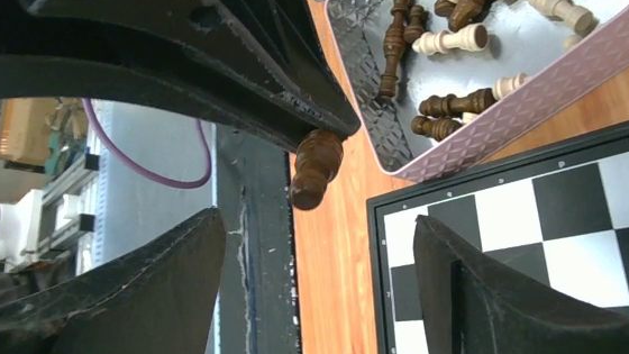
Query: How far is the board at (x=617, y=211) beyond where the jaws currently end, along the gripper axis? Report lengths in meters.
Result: 0.050m
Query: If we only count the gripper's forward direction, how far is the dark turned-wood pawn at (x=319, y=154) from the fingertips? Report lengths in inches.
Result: 1.1in
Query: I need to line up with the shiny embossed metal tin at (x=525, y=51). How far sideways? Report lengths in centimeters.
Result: Right by 12.4cm
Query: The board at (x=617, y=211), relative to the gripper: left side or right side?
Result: Right
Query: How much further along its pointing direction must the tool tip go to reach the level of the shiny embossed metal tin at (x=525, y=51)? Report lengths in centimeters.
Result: 16.8cm
